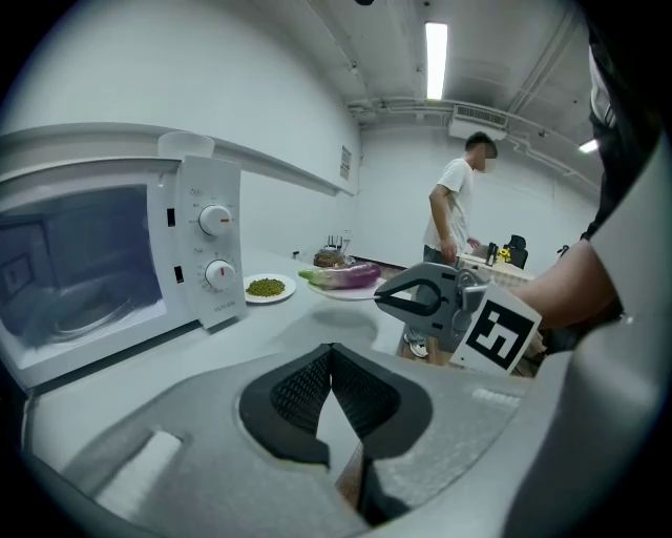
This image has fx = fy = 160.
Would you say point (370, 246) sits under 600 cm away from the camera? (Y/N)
Y
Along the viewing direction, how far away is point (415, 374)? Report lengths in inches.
about 2.4 in
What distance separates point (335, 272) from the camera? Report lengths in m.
about 0.243 m
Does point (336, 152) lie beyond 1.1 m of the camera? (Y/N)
Y
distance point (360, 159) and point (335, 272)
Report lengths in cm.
about 367.2 cm
